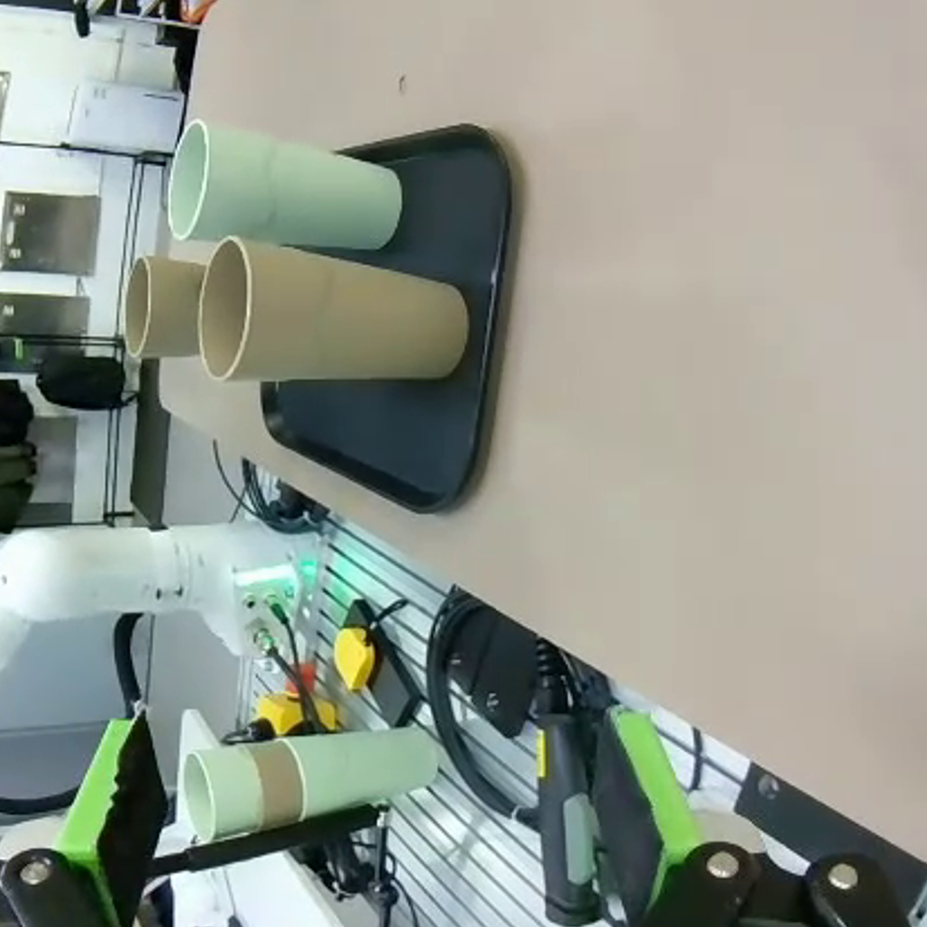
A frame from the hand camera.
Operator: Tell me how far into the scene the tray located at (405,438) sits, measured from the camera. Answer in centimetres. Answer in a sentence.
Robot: As far as I can tell, the tray located at (405,438) is 58.9 cm from the camera.
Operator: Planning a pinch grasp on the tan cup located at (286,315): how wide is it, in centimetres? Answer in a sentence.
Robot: The span of the tan cup located at (286,315) from edge to edge is 7.0 cm.
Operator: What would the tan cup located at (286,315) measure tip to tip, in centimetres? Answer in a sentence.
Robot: Lengthwise, the tan cup located at (286,315) comes in at around 17.2 cm.
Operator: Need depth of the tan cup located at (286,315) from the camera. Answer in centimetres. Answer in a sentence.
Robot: The tan cup located at (286,315) sits 44.3 cm from the camera.
